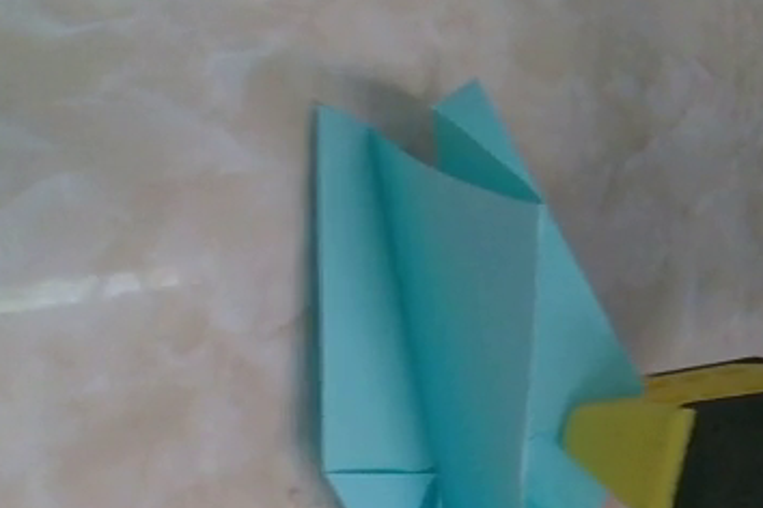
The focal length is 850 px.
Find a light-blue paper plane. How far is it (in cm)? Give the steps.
Location: (466, 334)
Endpoints: (327, 471), (607, 320)
Size in the image = √((607 − 327)² + (471 − 320)²) = 318 px
Actual size ≈ 8.6 cm
Distance = focal length × actual size / size in the image = 850 × 8.6 / 318 = 23.0 cm
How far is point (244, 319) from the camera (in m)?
0.204
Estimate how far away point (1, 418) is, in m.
0.163
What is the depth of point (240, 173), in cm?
20.1
